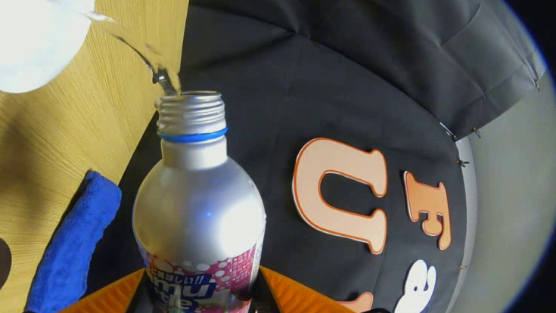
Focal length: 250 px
the surface at (126, 114) or the surface at (159, 260) in front: surface at (159, 260)
the surface at (167, 38) depth (from camera) (inches): 16.5
measured depth of the surface at (17, 190) (inches): 5.5
range to the surface at (144, 304) (inches): 3.4
depth of the surface at (365, 19) (inches): 22.4
depth reading for the surface at (287, 163) (inches): 20.3
the surface at (287, 163) ↔ the surface at (17, 190) distance (inches): 18.7
